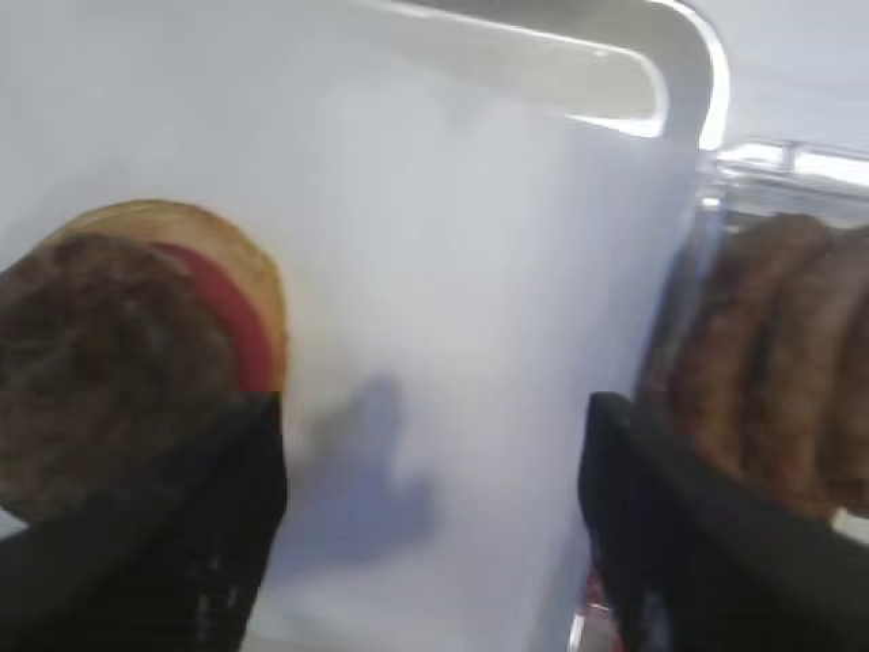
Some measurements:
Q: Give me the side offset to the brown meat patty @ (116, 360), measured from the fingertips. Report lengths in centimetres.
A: 9.5 centimetres left
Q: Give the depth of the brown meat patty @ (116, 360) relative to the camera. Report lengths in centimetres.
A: 19.8 centimetres
